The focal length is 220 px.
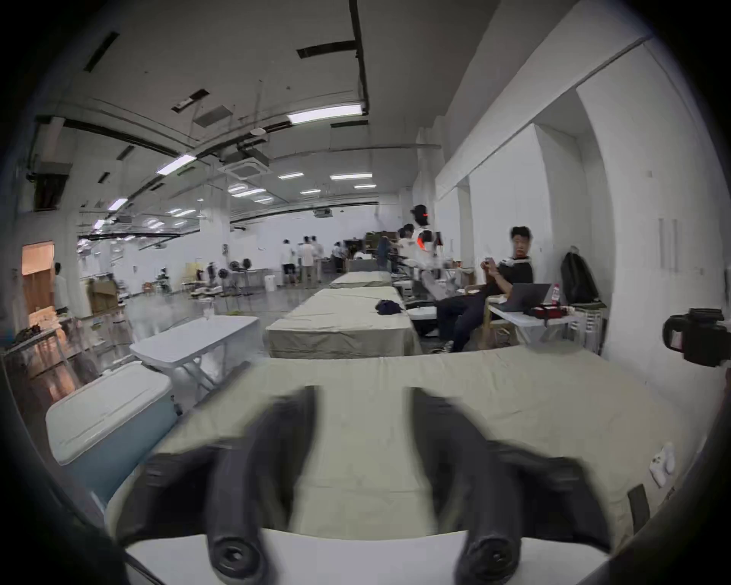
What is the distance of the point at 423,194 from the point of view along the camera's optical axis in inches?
247.29

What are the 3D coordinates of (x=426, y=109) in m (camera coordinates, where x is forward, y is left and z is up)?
(4.526, -1.727, 5.242)

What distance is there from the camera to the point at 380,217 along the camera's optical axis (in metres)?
7.27

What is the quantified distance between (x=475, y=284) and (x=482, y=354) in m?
2.66

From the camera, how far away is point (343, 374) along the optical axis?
3.065 ft

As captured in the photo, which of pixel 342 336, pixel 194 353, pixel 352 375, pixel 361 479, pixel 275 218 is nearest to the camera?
pixel 361 479

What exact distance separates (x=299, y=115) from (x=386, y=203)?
5096 millimetres

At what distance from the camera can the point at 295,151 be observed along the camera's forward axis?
6007mm

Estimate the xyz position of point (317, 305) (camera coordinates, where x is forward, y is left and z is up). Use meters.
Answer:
(2.284, 0.515, -0.129)

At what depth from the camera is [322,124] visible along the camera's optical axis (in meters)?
5.13

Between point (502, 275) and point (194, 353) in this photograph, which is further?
point (502, 275)

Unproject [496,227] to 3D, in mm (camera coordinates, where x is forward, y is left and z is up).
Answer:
(2418, -1704, 868)

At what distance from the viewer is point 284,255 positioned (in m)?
6.46

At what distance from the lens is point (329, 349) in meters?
1.54

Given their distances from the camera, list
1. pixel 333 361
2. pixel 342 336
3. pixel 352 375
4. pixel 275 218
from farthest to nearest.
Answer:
1. pixel 275 218
2. pixel 342 336
3. pixel 333 361
4. pixel 352 375

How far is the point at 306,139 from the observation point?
5.62 metres

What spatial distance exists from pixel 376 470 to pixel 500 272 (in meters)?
1.80

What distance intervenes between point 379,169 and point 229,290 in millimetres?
6747

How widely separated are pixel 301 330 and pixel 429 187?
20.036ft

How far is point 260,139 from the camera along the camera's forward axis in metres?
5.21

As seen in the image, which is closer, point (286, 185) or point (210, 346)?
point (210, 346)

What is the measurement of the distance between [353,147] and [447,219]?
11.501 ft

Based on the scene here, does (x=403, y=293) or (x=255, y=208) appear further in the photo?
(x=255, y=208)
